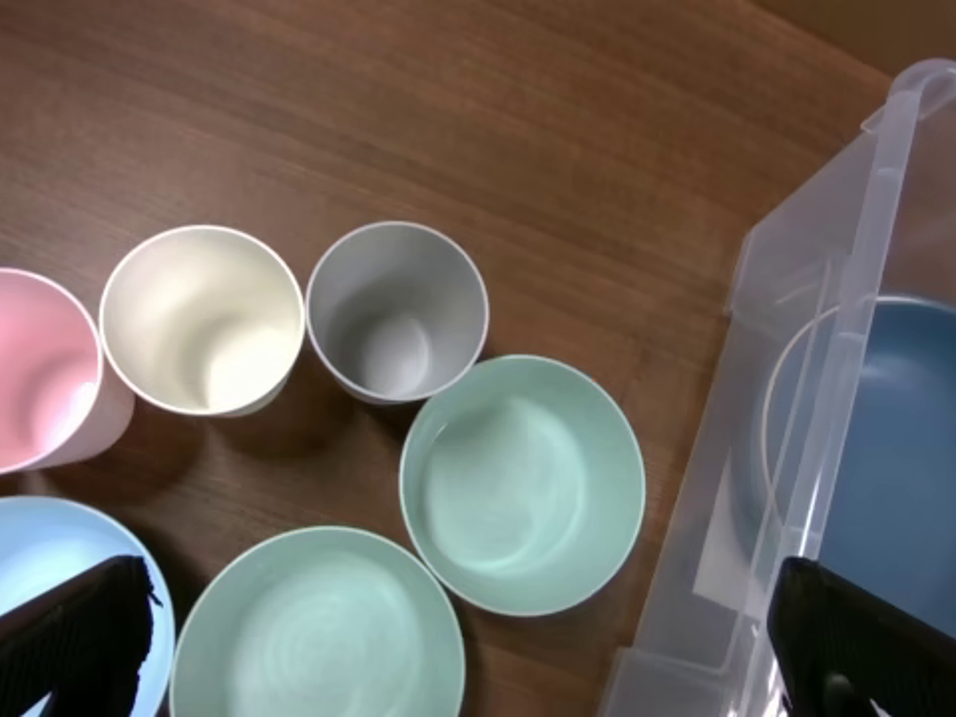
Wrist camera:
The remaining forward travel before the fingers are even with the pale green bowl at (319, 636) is 149mm.
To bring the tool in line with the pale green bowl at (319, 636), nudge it left.
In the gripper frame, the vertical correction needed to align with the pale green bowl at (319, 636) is 183mm down.
